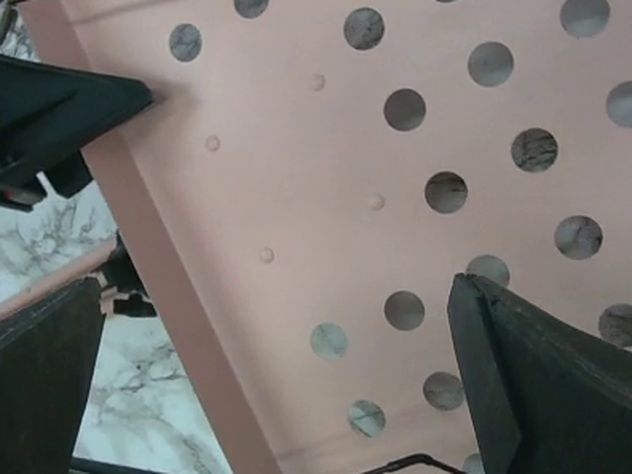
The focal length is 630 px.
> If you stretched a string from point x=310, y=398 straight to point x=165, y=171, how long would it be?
14 centimetres.
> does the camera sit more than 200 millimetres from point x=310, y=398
Yes.
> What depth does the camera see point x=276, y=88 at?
30 centimetres.
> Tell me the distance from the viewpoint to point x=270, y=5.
30 centimetres.
